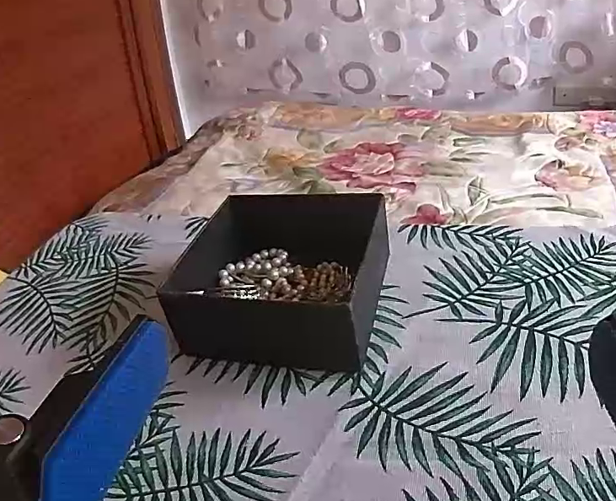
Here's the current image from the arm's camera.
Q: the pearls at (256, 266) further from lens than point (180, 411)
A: yes
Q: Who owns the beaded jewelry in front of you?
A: Can't tell from the photo.
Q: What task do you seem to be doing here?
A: Possibly handling jewelry in an open container.
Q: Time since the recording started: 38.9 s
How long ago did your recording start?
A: Your recording started 38.9 seconds ago.
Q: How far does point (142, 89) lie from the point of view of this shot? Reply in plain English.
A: 1411 mm or so.
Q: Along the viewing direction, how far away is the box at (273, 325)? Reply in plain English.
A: It's 308 mm away.
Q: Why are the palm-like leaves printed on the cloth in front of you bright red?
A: The leaves printed on the cloth are green, not red.
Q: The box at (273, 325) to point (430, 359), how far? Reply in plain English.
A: That's roughly 98 mm.
